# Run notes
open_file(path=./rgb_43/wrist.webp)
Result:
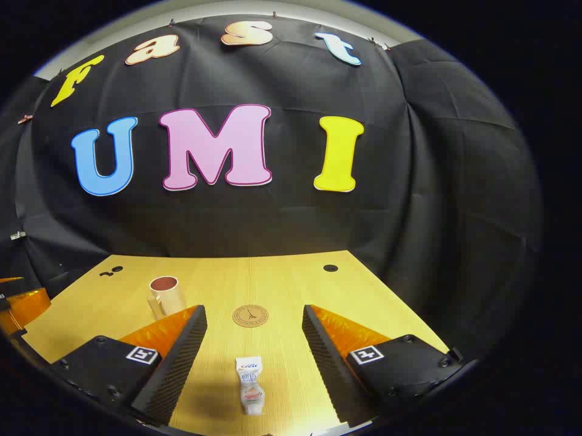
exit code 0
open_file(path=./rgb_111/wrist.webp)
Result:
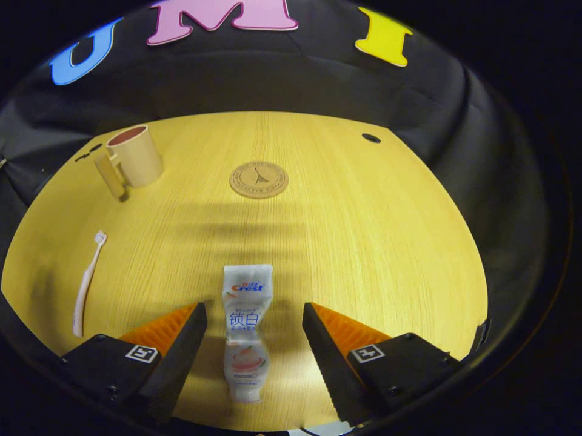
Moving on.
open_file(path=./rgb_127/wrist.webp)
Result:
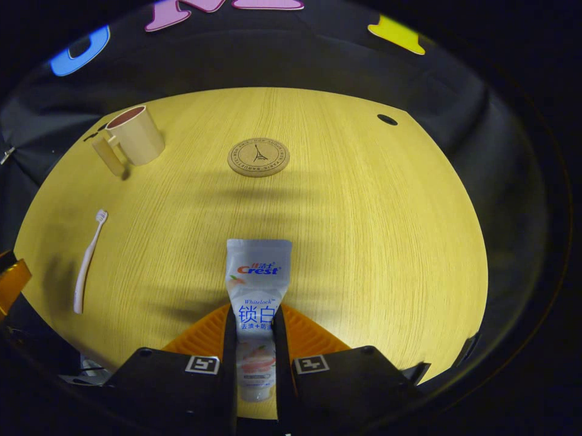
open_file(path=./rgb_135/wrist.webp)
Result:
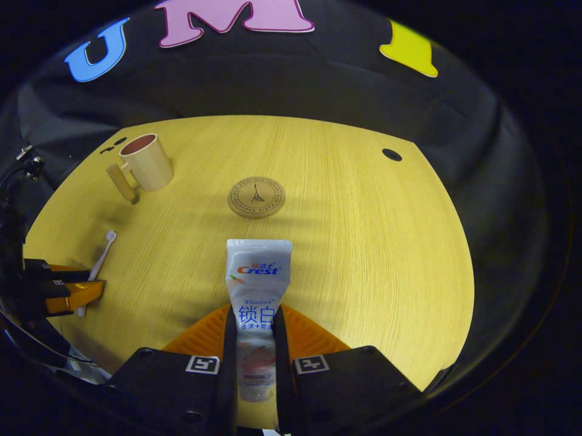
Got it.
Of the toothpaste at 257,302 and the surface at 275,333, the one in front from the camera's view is the surface at 275,333.
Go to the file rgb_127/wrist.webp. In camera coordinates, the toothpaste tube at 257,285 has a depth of 0.127 metres.
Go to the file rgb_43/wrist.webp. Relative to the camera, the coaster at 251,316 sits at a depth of 0.403 metres.
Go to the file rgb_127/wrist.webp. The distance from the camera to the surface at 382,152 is 0.308 metres.
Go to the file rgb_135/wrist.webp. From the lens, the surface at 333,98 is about 0.411 metres away.
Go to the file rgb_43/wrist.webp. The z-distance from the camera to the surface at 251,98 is 0.511 metres.
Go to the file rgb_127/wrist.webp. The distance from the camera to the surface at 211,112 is 0.351 metres.
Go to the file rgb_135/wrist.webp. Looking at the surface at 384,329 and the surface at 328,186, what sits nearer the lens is the surface at 384,329.
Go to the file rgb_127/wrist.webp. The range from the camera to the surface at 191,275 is 0.177 metres.
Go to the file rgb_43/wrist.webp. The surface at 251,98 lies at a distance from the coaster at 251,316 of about 0.714 metres.
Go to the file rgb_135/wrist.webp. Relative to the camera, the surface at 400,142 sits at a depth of 0.472 metres.
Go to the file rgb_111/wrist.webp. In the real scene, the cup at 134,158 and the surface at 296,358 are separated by 0.370 metres, point to point.
